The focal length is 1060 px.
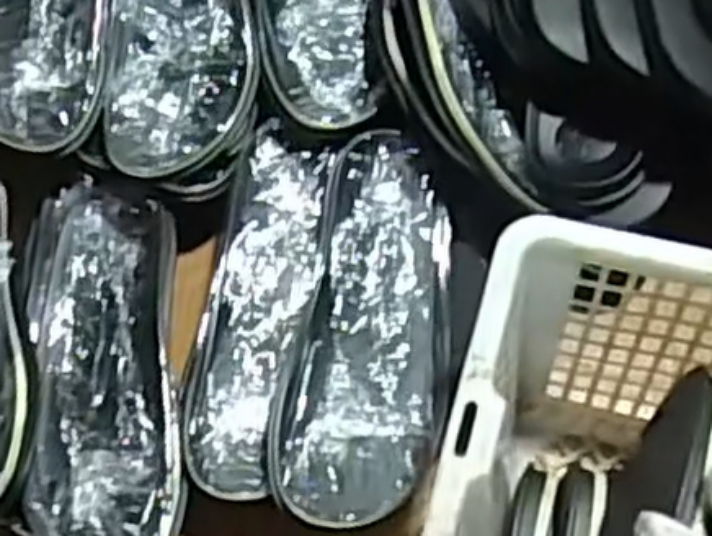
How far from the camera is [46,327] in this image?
0.625 m

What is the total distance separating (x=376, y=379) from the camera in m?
0.595

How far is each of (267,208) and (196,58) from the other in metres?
0.107

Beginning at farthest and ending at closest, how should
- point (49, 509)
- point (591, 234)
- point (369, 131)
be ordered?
1. point (369, 131)
2. point (49, 509)
3. point (591, 234)

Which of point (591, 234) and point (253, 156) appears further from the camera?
point (253, 156)

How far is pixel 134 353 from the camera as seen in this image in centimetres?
60.9

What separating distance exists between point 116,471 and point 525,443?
0.770ft

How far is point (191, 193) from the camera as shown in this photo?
0.668 metres

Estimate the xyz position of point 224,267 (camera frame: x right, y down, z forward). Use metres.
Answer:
(-0.077, -0.001, 0.622)

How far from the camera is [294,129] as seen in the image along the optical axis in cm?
65.7

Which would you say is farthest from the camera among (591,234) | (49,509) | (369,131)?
(369,131)

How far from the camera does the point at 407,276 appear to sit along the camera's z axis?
617 mm

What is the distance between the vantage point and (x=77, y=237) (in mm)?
648

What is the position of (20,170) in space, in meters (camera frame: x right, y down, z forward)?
(-0.216, -0.063, 0.677)

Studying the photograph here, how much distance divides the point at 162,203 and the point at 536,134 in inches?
9.23

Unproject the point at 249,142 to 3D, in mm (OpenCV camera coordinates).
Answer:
(-67, -78, 660)

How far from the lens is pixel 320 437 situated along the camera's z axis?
57.6 cm

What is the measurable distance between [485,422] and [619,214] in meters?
0.210

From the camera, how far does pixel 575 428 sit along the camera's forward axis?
628 millimetres

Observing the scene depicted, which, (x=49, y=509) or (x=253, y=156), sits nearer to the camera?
(x=49, y=509)

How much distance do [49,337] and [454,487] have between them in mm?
282

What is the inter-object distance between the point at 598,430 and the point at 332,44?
0.943ft
